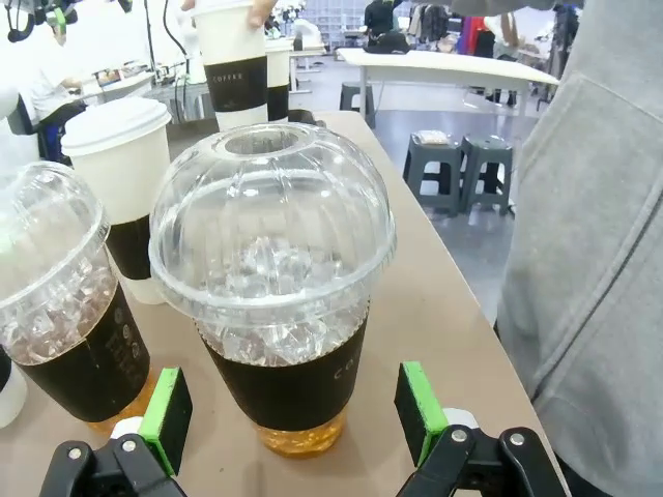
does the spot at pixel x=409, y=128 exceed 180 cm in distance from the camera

yes

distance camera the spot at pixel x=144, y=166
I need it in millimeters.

239

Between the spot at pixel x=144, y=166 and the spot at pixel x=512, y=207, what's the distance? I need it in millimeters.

2260

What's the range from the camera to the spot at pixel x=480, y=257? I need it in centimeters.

178.7

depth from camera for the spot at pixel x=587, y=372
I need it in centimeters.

22.0

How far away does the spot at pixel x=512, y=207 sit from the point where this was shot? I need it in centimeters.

211.3

